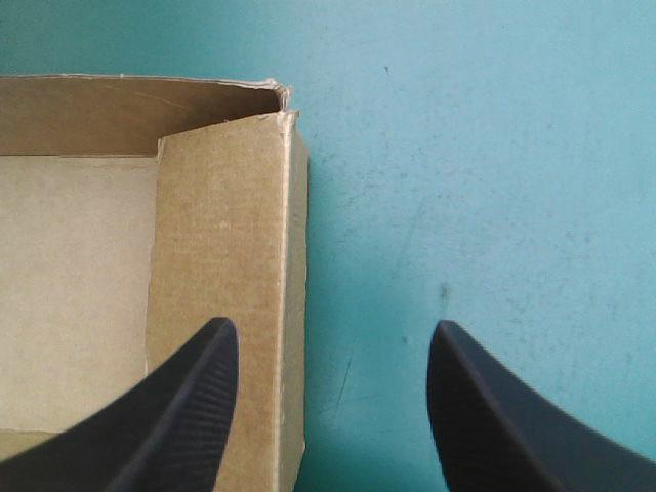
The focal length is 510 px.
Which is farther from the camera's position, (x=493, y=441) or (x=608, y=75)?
(x=608, y=75)

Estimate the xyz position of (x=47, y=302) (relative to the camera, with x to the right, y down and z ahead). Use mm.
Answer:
(-179, 52, 327)

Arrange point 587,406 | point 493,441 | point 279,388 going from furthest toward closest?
point 587,406 > point 279,388 > point 493,441

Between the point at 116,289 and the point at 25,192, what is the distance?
0.292ft

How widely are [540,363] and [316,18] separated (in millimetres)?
254

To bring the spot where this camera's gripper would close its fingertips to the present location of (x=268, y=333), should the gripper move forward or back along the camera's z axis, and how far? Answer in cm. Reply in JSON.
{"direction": "forward", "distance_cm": 8.6}

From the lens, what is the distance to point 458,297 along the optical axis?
0.309 metres

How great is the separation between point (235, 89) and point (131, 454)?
176 mm

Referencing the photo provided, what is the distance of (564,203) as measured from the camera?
12.14 inches

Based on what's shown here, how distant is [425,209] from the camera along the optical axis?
0.314m

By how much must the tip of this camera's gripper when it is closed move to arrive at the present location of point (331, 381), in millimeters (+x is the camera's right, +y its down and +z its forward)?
(2, 66, 189)

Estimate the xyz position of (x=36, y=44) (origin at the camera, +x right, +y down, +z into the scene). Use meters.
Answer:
(-0.193, -0.118, 0.340)

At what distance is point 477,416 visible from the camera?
88 millimetres

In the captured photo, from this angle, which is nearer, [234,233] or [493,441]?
[493,441]

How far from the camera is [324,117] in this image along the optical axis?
323 millimetres

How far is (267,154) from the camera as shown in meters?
0.213

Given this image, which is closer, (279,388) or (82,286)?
(279,388)

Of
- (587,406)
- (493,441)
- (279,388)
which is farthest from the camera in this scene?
(587,406)

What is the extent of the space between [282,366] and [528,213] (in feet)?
0.607

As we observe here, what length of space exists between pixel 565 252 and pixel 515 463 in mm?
264

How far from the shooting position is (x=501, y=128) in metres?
0.314

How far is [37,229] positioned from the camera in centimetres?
33.1

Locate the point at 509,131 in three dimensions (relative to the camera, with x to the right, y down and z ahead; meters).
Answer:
(0.113, -0.056, 0.313)

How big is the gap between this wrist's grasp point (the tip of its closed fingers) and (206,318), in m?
0.116

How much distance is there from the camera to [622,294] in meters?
0.303

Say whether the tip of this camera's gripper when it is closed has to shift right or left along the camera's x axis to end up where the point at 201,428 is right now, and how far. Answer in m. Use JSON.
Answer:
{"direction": "left", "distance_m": 0.024}

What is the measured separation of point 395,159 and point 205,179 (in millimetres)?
133
